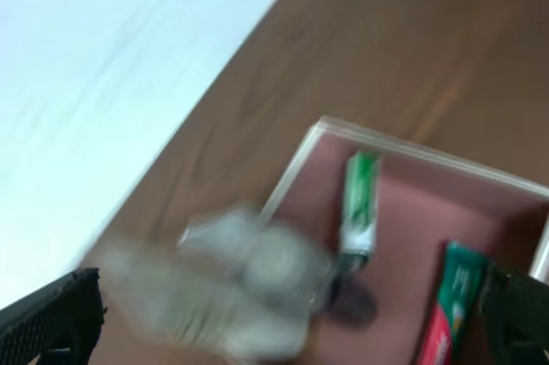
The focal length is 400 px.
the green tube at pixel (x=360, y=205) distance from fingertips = 9.4 in
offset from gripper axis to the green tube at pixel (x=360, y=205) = 2.5 in to the right, 4.5 in down
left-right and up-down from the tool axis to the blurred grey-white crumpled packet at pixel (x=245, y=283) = 1.0 in to the left, 5.0 in down
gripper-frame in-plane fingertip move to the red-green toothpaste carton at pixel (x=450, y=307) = 5.1 in to the right, 6.8 in down
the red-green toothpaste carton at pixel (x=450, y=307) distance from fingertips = 10.3 in
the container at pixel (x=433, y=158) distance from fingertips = 8.6 in
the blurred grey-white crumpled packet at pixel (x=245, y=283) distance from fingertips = 7.1 in
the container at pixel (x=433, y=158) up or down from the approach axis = down
